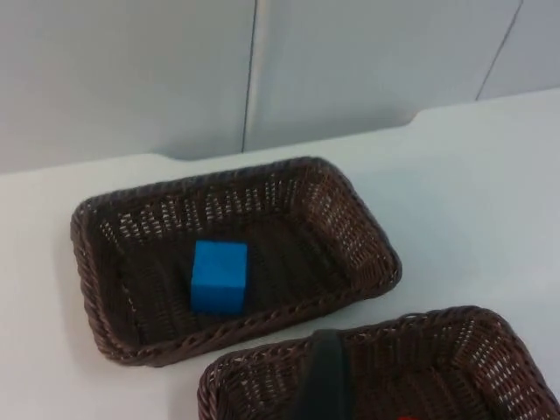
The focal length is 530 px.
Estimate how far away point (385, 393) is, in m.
0.496
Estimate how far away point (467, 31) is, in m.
0.761
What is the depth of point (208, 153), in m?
0.734
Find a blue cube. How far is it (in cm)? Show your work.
Pixel: (219, 283)
Edges: (216, 312), (221, 241)
Size in the image = sqrt((221 - 216)**2 + (312 - 241)**2) = 71 px
Physical size ~ 6.8 cm
Distance from the camera = focal length * physical size / size in the image = 530 * 6.8 / 71 = 50.8 cm
